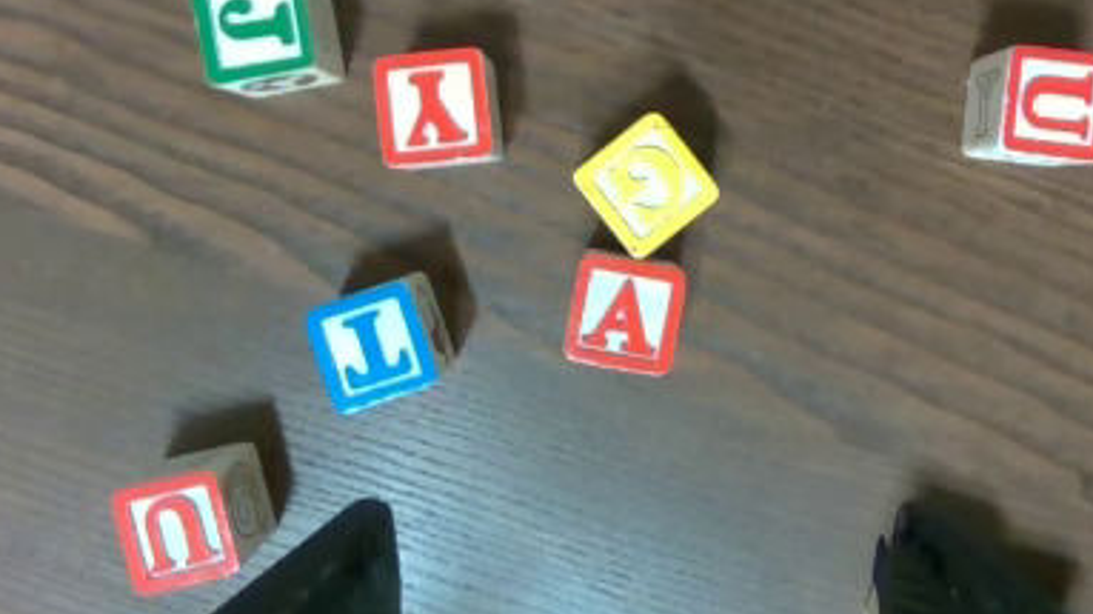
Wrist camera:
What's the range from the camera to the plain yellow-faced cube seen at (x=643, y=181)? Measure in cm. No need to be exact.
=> 26 cm
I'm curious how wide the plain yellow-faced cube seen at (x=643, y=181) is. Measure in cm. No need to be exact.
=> 3 cm
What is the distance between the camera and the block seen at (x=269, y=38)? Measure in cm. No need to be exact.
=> 25 cm
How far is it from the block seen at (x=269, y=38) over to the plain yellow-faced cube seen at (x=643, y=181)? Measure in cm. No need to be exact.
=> 11 cm
